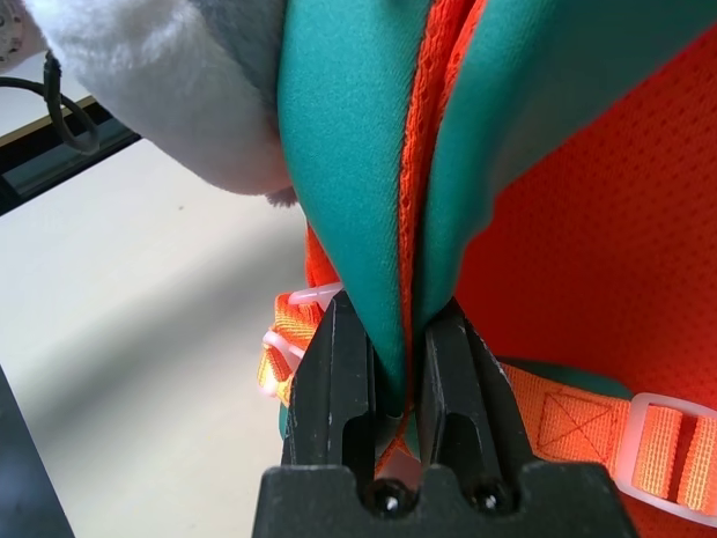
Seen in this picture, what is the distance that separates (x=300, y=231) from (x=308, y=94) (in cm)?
30.9

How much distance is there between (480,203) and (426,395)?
1.60 inches

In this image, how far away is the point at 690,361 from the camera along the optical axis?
0.15 metres

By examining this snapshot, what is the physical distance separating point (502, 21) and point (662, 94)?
8.2cm

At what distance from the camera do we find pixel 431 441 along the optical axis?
0.09 metres

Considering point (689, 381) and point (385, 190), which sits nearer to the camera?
point (385, 190)

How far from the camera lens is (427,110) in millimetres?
83

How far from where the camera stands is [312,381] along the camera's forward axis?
0.09m

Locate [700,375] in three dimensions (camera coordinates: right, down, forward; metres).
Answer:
(0.111, 0.035, 0.148)

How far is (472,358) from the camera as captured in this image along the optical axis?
9.3 centimetres

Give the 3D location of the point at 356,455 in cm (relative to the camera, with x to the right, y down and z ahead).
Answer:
(0.0, 3.4, 8.3)

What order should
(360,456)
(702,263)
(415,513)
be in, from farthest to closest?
(702,263) → (360,456) → (415,513)

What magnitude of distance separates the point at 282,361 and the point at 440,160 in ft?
0.32

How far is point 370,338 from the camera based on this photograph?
0.328 feet

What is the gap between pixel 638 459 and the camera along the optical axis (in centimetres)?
14.3

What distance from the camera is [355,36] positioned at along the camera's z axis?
0.09 meters

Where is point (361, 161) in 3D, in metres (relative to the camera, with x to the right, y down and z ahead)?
(0.001, -0.021, 0.091)

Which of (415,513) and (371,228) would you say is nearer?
(415,513)

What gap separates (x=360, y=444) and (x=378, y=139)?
57 millimetres

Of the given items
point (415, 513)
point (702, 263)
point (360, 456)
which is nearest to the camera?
point (415, 513)

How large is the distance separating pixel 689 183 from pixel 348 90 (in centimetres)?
10.7

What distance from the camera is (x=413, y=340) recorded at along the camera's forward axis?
102 mm
